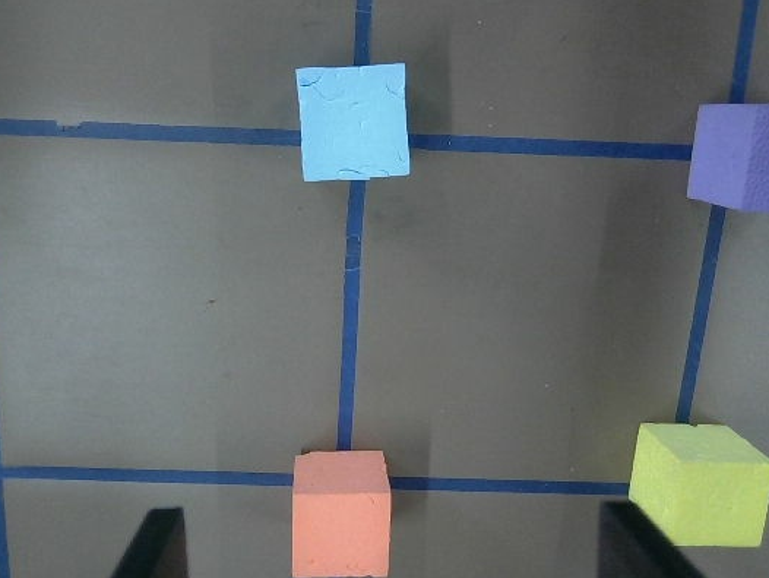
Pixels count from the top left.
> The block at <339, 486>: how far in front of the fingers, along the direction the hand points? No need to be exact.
10 in
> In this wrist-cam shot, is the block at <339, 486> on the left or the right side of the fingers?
left
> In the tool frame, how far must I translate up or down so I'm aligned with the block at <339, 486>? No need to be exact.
down by 4 in
